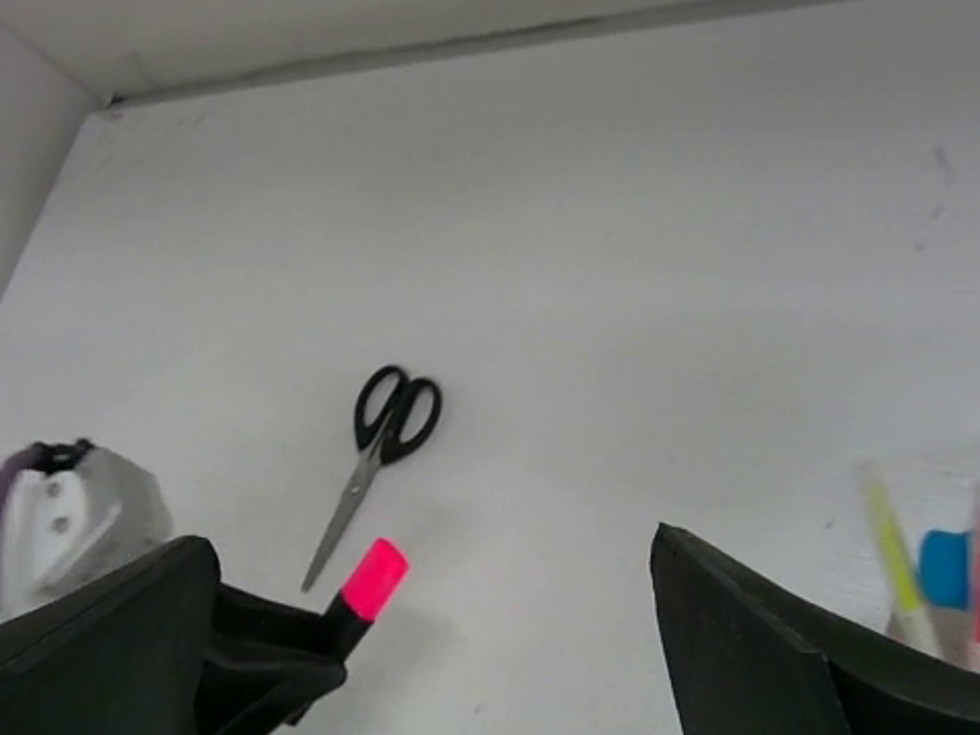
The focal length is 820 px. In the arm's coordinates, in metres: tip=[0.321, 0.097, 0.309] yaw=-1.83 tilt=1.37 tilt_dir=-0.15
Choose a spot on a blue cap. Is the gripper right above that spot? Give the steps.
Blue cap: at (943, 550)
Where the gripper would land: (738, 728)
Error right in the image ≈ 0.093 m
Error up in the image ≈ 0.038 m
Image right, in the arm's axes = (cos(yaw), sin(yaw)) = (cos(-1.83), sin(-1.83)) = (-0.256, -0.967)
Image up, in the arm's axes = (-sin(yaw), cos(yaw)) = (0.967, -0.256)
Move = error right × image right + error up × image up = 0.093 × (-0.256, -0.967) + 0.038 × (0.967, -0.256) = (0.013, -0.100) m
New position = tip + move = (0.321, 0.097) + (0.013, -0.100) = (0.334, -0.003) m
Length of the move = √(0.013² + (-0.100)²) = 0.101 m
Lined up (within 0.02 m)? 0.101 ≥ 0.02, so no
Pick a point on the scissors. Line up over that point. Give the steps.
Scissors: at (381, 443)
Where the gripper would land: (738, 728)
Error right in the image ≈ -0.192 m
Error up in the image ≈ 0.187 m
Image right, in the arm's axes = (cos(yaw), sin(yaw)) = (cos(-1.83), sin(-1.83)) = (-0.256, -0.967)
Image up, in the arm's axes = (-sin(yaw), cos(yaw)) = (0.967, -0.256)
Move = error right × image right + error up × image up = -0.192 × (-0.256, -0.967) + 0.187 × (0.967, -0.256) = (0.230, 0.138) m
New position = tip + move = (0.321, 0.097) + (0.230, 0.138) = (0.551, 0.235) m
Length of the move = √(0.230² + 0.138²) = 0.268 m
Already lined up (within 0.02 m)? 0.268 ≥ 0.02, so no
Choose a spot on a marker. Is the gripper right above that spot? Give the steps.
Marker: at (363, 598)
Where the gripper would land: (738, 728)
Error right in the image ≈ -0.142 m
Error up in the image ≈ 0.057 m
Image right, in the arm's axes = (cos(yaw), sin(yaw)) = (cos(-1.83), sin(-1.83)) = (-0.256, -0.967)
Image up, in the arm's axes = (-sin(yaw), cos(yaw)) = (0.967, -0.256)
Move = error right × image right + error up × image up = -0.142 × (-0.256, -0.967) + 0.057 × (0.967, -0.256) = (0.091, 0.123) m
New position = tip + move = (0.321, 0.097) + (0.091, 0.123) = (0.412, 0.220) m
Length of the move = √(0.091² + 0.123²) = 0.153 m
Lined up (within 0.02 m)? 0.153 ≥ 0.02, so no
